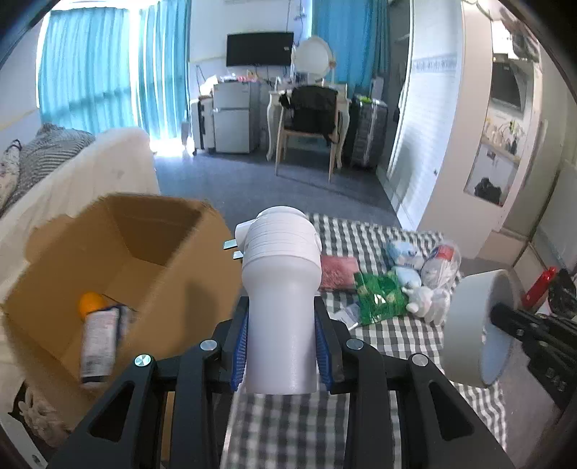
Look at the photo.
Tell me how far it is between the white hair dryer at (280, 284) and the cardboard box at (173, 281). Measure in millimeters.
123 millimeters
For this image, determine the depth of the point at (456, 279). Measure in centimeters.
31.7 centimeters
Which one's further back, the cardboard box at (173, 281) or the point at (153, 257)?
The point at (153, 257)
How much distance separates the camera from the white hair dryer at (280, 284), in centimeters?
9.9 centimeters
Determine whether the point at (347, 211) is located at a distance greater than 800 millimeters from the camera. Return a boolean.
True
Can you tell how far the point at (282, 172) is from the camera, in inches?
73.2 inches
